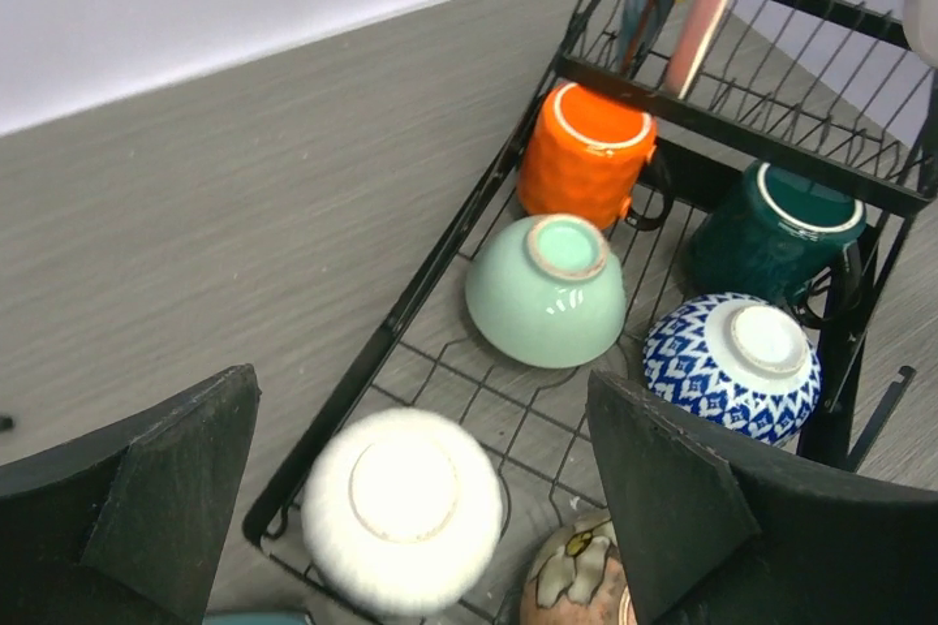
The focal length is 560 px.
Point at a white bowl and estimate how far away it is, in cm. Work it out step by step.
Pixel: (400, 491)
Edge pixels: (322, 454), (484, 568)
Size in pixels = sqrt((484 - 322)^2 + (568 - 454)^2) = 198 px
Actual size: about 10.5 cm
Distance = focal length * actual size / size in pixels = 560 * 10.5 / 198 = 29.7 cm
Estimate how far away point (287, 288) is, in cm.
44.1
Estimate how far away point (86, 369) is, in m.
0.398
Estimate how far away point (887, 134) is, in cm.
57.4
